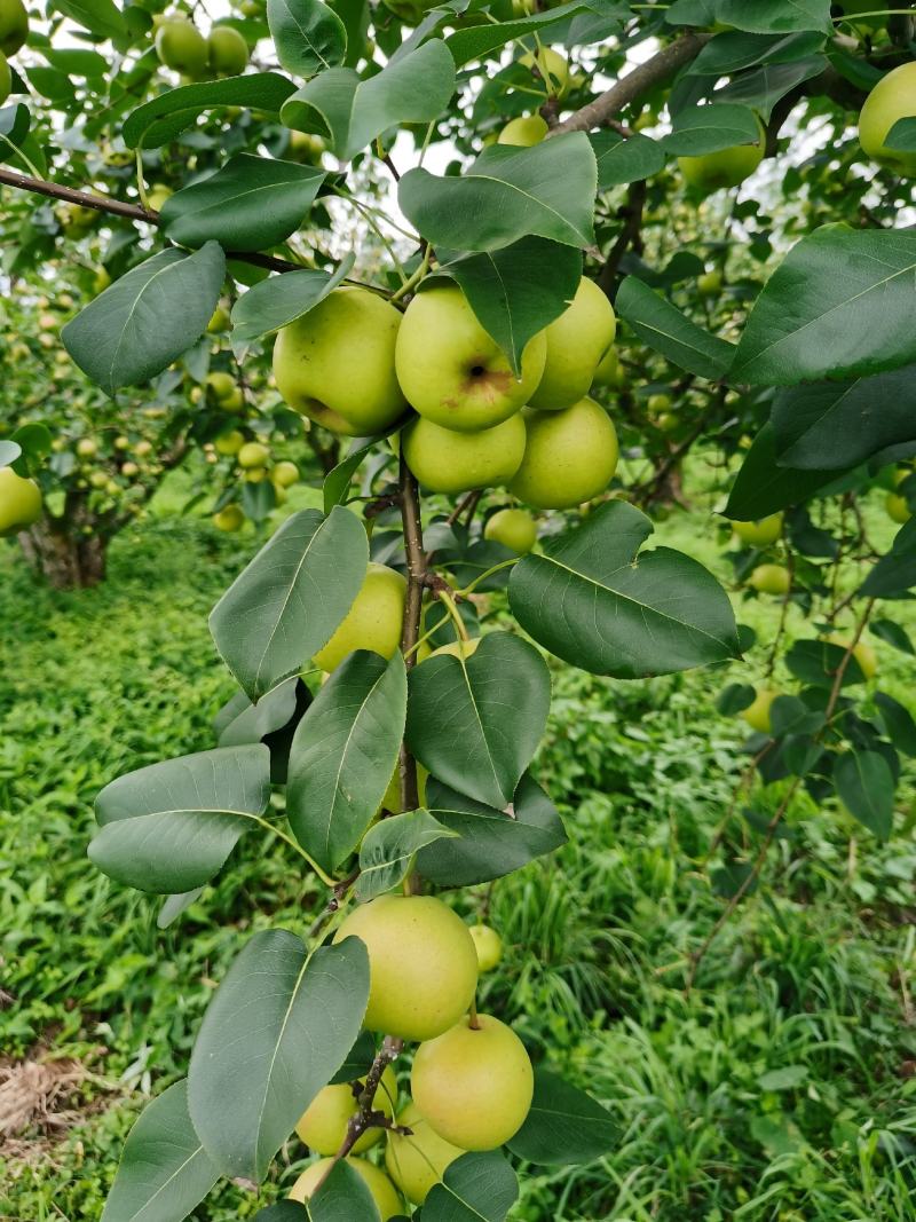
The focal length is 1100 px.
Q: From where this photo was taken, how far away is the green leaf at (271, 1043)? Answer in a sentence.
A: It's about 41.8 cm away.
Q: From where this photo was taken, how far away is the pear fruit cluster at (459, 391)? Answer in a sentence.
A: It's about 44.5 cm away.
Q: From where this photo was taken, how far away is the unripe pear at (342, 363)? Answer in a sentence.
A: It's about 47.0 cm away.
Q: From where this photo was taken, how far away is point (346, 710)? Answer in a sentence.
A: It's about 46.7 cm away.
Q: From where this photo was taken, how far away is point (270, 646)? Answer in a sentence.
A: It's about 43.8 cm away.
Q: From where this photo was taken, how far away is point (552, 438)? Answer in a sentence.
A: It's about 52.0 cm away.
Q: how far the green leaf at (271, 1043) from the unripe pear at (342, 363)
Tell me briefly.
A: 27.5 cm or so.
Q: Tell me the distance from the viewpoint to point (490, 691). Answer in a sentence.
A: The depth is 47.3 cm.
